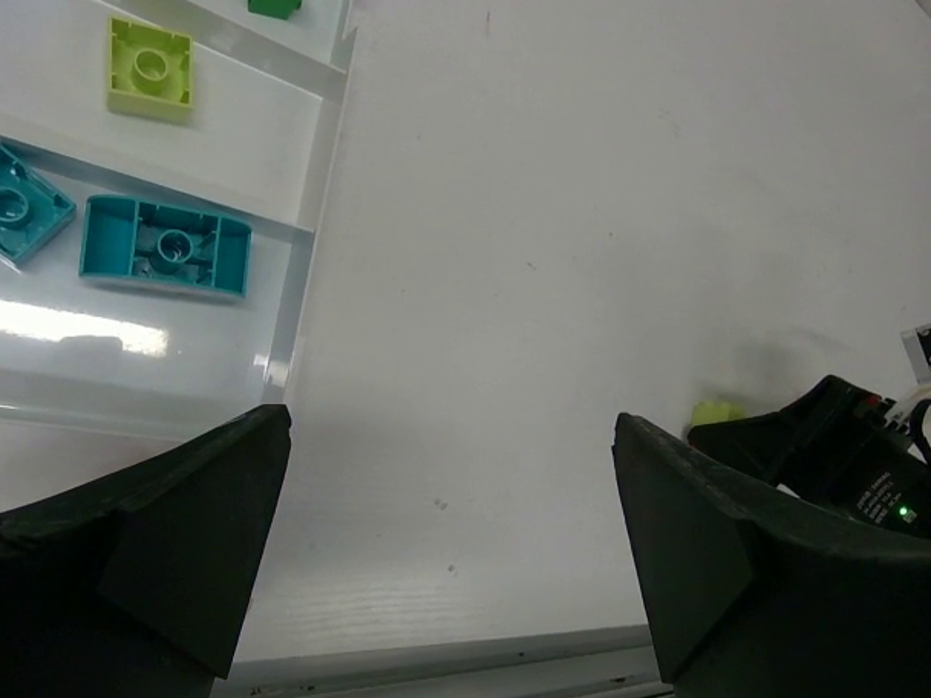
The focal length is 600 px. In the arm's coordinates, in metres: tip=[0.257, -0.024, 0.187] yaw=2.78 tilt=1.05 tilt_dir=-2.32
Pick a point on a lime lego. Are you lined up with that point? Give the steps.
Lime lego: at (150, 65)
Going straight down, the gripper lands at: (263, 401)
Error right in the picture: about -0.057 m
Error up in the picture: about 0.144 m
Picture right, in the arm's axes = (cos(yaw), sin(yaw)) = (cos(2.78), sin(2.78)) = (-0.935, 0.354)
Picture up, in the arm's axes = (-sin(yaw), cos(yaw)) = (-0.354, -0.935)
Move = error right * picture right + error up * picture up = -0.057 * (-0.935, 0.354) + 0.144 * (-0.354, -0.935) = (0.002, -0.155) m
Target = tip + move = (0.257, -0.024) + (0.002, -0.155) = (0.259, -0.179) m
Length of the move = sqrt(0.002^2 + (-0.155)^2) = 0.155 m
Lined up (within 0.02 m)? 0.155 >= 0.02, so no
